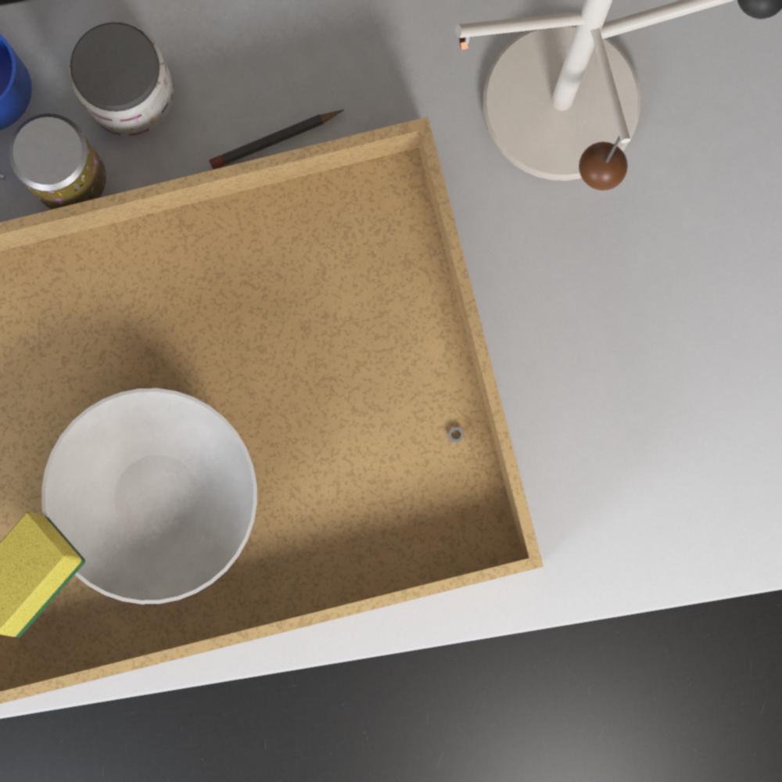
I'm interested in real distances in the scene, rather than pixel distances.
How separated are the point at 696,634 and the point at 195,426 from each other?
2.784 ft

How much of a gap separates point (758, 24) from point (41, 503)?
776 mm

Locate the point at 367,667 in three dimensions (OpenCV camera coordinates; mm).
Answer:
(-28, 325, 2388)

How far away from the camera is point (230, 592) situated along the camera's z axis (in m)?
1.79

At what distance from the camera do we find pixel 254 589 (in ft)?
5.88

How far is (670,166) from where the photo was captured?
1.83 meters

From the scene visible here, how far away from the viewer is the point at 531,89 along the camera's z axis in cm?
182.1

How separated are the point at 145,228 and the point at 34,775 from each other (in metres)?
0.84

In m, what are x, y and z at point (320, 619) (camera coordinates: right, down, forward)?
(-0.060, 0.194, 1.720)

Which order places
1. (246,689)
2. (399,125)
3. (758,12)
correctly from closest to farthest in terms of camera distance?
(758,12) → (399,125) → (246,689)

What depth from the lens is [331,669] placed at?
2.39m

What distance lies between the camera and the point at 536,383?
1813 mm

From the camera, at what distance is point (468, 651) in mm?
2390

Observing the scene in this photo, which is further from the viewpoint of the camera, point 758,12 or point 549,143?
point 549,143

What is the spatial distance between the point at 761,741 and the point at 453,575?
29.16 inches

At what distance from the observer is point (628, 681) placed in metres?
2.39

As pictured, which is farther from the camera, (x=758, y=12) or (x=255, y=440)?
(x=255, y=440)

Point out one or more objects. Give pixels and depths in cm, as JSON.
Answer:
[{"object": "pencil", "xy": [271, 139], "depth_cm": 182.2}, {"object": "can", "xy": [56, 161], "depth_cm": 170.6}]
